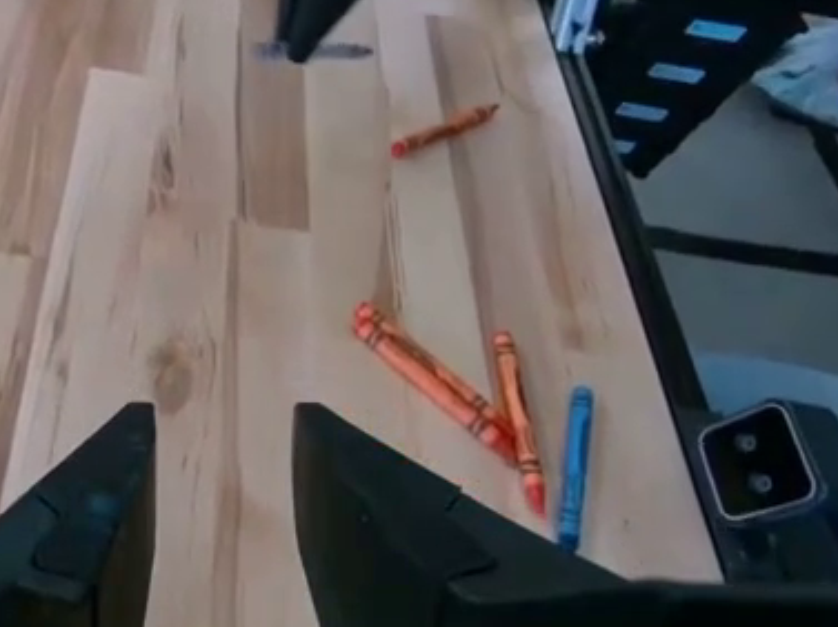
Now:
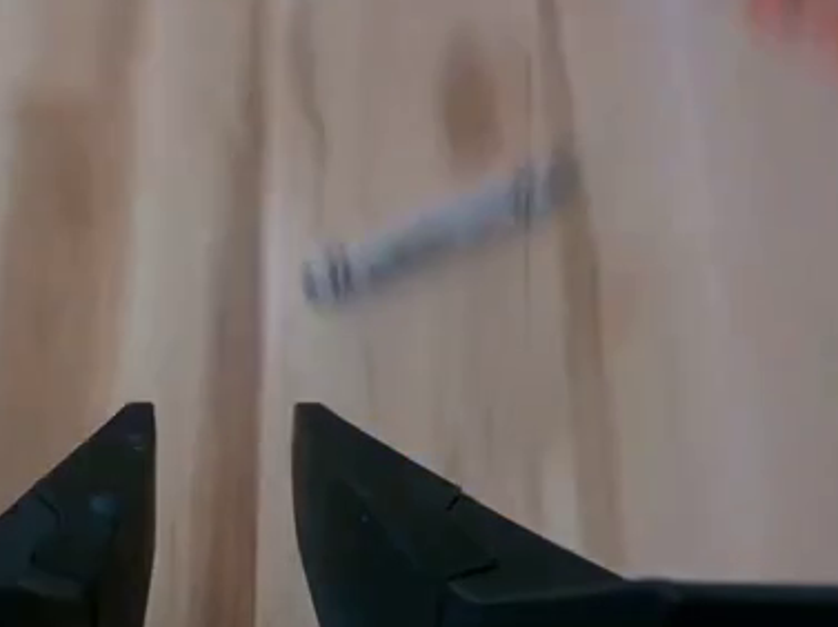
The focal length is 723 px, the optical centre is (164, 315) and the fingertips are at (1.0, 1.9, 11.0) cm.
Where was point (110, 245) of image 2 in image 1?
out of view
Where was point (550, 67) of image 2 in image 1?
[228, 370]
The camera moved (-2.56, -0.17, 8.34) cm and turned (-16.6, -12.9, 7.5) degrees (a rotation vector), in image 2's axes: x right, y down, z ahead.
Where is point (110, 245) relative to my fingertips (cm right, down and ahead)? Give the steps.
Same point in image 1: out of view, so can't triangulate
Estimated depth ≈ 23.6 cm
Right of the camera = (x - centre x) × depth / focal length = (110 - 164) × 23.6 / 723 = -1.8 cm
Down from the camera = (y - centre y) × depth / focal length = (245 - 315) × 23.6 / 723 = -2.3 cm
From the fingertips = (right, down, depth) - fingertips = (-1.8, -2.3, 23.6) - (1.0, 1.9, 11.0) = (-2.8, -4.2, 12.6) cm
Would the fingertips close on that exact spot? no
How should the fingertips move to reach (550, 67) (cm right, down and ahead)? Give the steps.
Same point in image 1: (228, 370)
Lens distortion: small
Corrected for the turn = (228, 370) rotated by (16.6, 12.9, -7.5) degrees = (395, 134)
Shift in x = 395 - 550 = -155 px
Pixels from centre = 395 - 164 = 231 px
Depth = (focal length × move right - pixels from centre × move ahead) / shift = (723 × (-2.56) - 231 × 8.34) / (-155) = (-1850.88 - 1926.54) / (-155) = -3777.42 / (-155) = 24.4 cm
Right of the camera ≈ 13.2 cm
Down from the camera ≈ -8.4 cm
From the fingertips = (right, down, depth) - fingertips = (13.2, -8.4, 24.4) - (1.0, 1.9, 11.0) = (12.2, -10.3, 13.4) cm
Would the fingertips close on that exact spot? no
